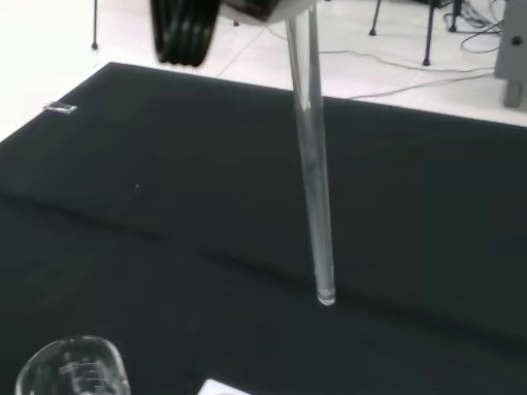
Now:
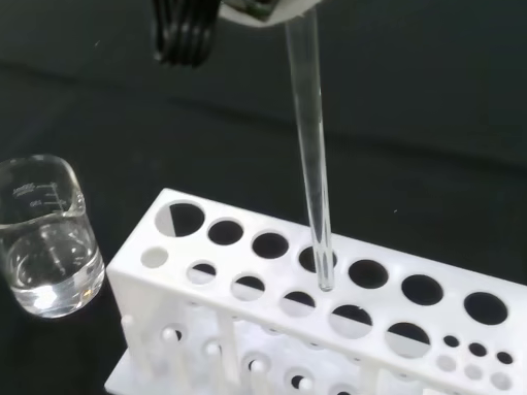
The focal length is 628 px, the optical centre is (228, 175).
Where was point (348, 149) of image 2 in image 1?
[384, 316]
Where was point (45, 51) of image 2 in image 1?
[87, 191]
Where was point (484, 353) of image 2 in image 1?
out of view
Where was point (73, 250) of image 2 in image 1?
out of view
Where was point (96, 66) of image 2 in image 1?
[136, 210]
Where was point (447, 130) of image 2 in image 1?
[483, 300]
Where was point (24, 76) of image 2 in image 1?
[66, 219]
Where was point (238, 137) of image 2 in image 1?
[274, 297]
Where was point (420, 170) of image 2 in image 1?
[458, 346]
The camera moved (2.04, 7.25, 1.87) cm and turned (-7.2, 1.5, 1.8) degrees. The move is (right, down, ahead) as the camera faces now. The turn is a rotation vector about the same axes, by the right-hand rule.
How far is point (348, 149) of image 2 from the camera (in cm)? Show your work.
In image 1: (384, 316)
Lens distortion: small
Corrected for the turn = (384, 316) rotated by (7.2, -1.5, -1.8) degrees = (367, 230)
Disparity in y = 230 - 149 = 81 px
Pixels from centre = 230 - 175 = 55 px
Depth = (focal length * move down - pixels from centre * move ahead) / disparity = (628 * 7.25 - 55 * 1.87) / 81 = (4553 - 102.85) / 81 = 4450.15 / 81 = 54.9 cm
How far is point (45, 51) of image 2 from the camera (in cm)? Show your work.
In image 1: (87, 191)
Lens distortion: small
Corrected for the turn = (87, 191) rotated by (7.2, -1.5, -1.8) degrees = (68, 116)
Disparity in y = 116 - 51 = 65 px
Pixels from centre = 116 - 175 = -59 px
Depth = (focal length * move down - pixels from centre * move ahead) / disparity = (628 * 7.25 - (-59) * 1.87) / 65 = (4553 - (-110.33)) / 65 = 4663.33 / 65 = 71.7 cm
